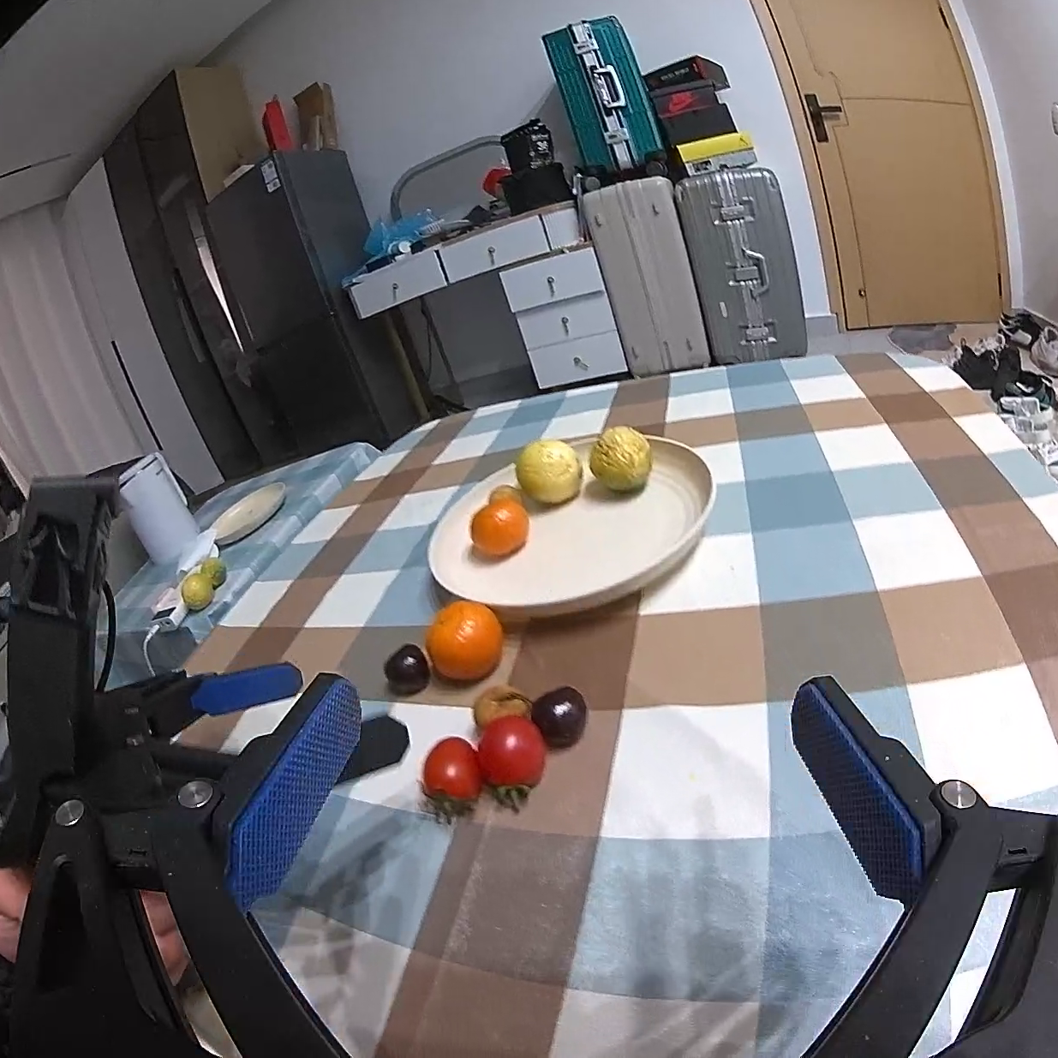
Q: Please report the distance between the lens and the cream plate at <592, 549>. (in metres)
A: 0.343 m
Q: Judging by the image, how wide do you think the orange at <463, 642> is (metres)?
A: 0.041 m
